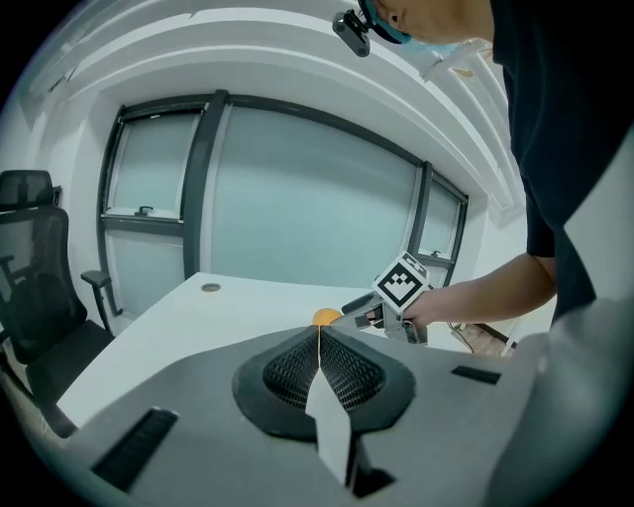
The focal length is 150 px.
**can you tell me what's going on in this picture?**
someone in a dark short-sleeved top is leaning over a white table in a bright room, holding a device with a black and white marker on it, near a small round orange thing.

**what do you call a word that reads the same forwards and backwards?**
it's called a palindrome, like 'level'.

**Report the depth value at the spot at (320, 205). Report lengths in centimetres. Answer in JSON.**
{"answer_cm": 100.2}

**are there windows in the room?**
yes, there are windows with dark frames along the back wall.

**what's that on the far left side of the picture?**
a black office chair

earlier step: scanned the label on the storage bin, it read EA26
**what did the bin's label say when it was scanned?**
the label on the bin read EA26.

